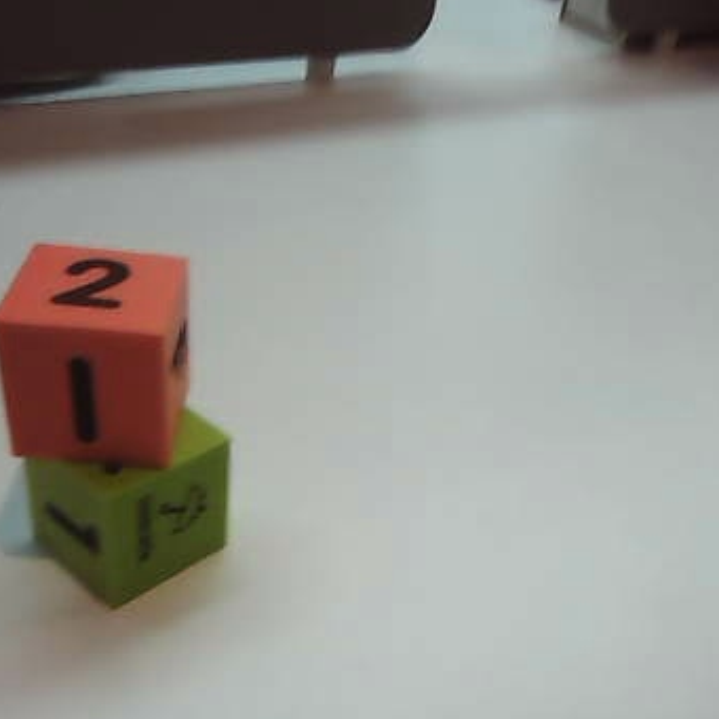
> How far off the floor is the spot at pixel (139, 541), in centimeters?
Its height is 2.5 centimetres.
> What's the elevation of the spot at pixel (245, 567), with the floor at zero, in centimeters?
Its height is 0.0 centimetres.
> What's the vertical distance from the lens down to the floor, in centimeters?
The camera is at 25.2 centimetres.
